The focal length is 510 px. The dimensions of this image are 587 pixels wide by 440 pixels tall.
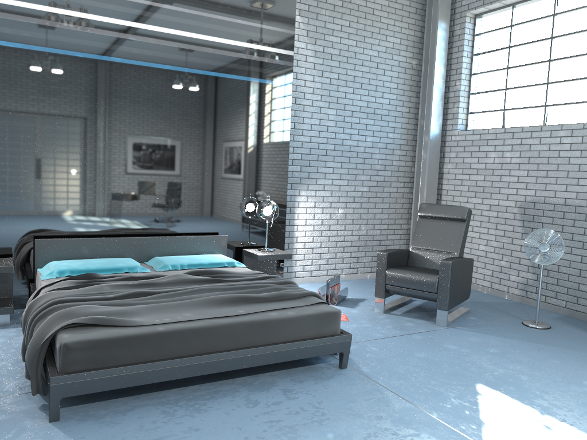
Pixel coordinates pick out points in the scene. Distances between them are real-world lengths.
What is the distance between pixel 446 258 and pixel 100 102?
3596mm

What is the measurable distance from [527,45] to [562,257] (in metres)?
2.51

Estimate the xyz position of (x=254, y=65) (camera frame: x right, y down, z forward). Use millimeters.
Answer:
(-419, -1681, 5511)

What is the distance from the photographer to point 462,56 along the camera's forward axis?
21.5 ft

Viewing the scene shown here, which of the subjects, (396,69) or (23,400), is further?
(396,69)

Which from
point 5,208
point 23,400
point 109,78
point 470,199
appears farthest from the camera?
point 470,199

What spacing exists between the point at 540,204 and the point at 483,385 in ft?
9.59

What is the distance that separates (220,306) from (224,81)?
9.30 ft

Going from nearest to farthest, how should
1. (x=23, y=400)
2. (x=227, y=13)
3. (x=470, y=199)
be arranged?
(x=23, y=400) < (x=227, y=13) < (x=470, y=199)

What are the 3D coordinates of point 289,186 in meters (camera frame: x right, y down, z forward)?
(-0.04, -0.40, 6.06)

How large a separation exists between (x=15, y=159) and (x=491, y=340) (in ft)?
14.6

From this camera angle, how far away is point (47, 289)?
3.64m

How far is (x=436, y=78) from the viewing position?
6.60 meters

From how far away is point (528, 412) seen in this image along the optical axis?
120 inches

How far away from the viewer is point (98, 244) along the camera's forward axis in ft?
15.7

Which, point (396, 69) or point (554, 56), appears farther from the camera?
point (396, 69)

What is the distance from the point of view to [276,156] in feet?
18.9

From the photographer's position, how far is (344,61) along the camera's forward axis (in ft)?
20.5

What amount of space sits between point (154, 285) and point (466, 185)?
4.30 meters

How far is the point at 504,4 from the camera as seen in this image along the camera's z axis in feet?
20.1

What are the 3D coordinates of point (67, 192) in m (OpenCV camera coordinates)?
(-2.10, -0.26, 4.72)

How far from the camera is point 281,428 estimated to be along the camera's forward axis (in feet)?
8.91
